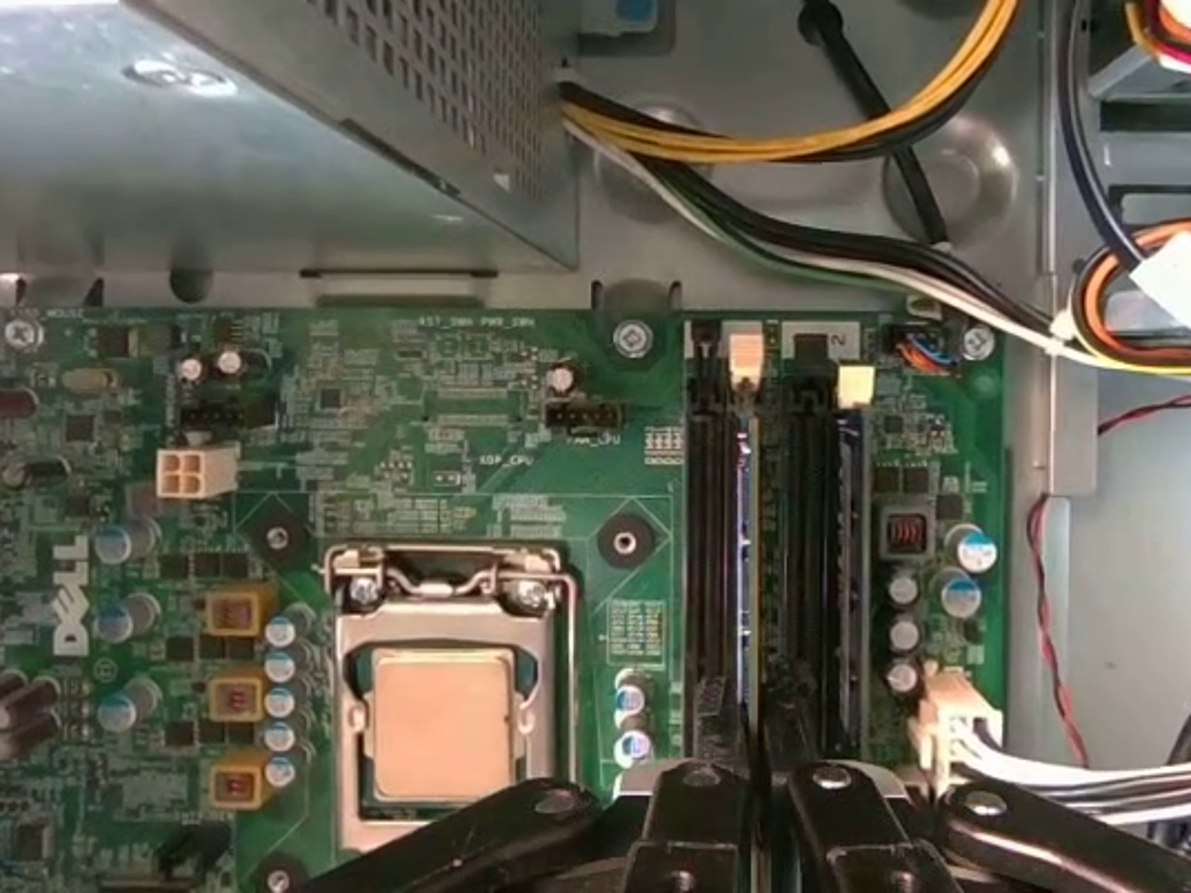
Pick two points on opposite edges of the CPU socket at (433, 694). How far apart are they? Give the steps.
Physical size ≈ 5.0 cm
Edge pixels: (336, 699), (575, 687)
Apparent size = sqrt((575 - 336)^2 + (699 - 687)^2) = 239 px
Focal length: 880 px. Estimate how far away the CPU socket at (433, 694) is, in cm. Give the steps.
Depth = focal length * physical size / apparent size = 880 * 5.0 / 239 = 18.4 cm
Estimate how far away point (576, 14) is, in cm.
19.0
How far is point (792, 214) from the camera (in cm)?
19.1
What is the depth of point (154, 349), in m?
0.19
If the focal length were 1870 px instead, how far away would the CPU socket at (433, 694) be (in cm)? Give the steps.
Depth = focal length * physical size / apparent size = 1870 * 5.0 / 239 = 39.1 cm
